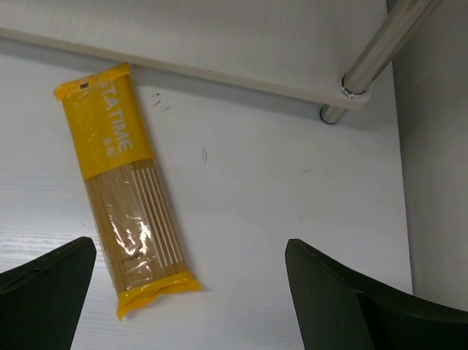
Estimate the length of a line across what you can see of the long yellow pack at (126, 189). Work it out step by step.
Physical size ~ 7.9 cm
Edges: (91, 201), (159, 179)
Apparent size = sqrt((159 - 91)**2 + (201 - 179)**2) = 71 px
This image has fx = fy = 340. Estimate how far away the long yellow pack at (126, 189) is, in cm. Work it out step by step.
Depth = focal length * physical size / apparent size = 340 * 7.9 / 71 = 37.8 cm
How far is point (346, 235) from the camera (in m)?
0.376
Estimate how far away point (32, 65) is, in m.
0.422
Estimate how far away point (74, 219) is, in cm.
38.1
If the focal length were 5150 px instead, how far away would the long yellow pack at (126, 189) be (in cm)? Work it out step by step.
Depth = focal length * physical size / apparent size = 5150 * 7.9 / 71 = 573.0 cm
